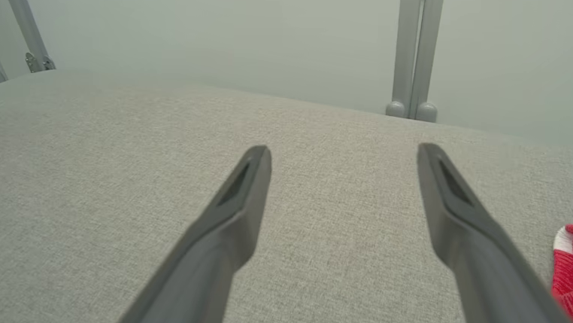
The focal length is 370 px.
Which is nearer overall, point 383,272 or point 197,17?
point 383,272

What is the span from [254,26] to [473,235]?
727 millimetres

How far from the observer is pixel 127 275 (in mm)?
269

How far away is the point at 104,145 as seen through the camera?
0.401 m

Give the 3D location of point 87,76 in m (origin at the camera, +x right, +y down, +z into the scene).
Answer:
(-0.295, -0.128, 0.578)

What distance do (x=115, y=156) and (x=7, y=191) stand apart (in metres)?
0.090

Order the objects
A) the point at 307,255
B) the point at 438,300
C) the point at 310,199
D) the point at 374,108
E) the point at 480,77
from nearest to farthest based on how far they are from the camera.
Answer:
1. the point at 438,300
2. the point at 307,255
3. the point at 310,199
4. the point at 480,77
5. the point at 374,108

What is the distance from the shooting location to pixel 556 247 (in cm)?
24.7

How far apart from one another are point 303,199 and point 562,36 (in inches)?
20.72

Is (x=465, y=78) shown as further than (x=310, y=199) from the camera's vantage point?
Yes

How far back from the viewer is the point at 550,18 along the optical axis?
518 millimetres

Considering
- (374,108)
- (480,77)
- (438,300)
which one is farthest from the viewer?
(374,108)

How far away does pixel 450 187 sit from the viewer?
3.38 inches

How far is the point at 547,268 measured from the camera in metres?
0.240

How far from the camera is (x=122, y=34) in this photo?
88.3 centimetres

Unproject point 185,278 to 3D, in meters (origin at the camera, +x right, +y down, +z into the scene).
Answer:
(-0.017, 0.021, 0.070)

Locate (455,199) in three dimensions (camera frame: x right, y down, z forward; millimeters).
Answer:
(38, 9, 81)

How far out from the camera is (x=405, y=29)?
62.2 centimetres

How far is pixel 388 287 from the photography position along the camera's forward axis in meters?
0.241

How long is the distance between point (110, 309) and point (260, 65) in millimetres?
607

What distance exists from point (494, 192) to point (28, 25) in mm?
1117

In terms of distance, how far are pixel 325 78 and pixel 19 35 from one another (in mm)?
796

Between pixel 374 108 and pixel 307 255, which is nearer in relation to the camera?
pixel 307 255
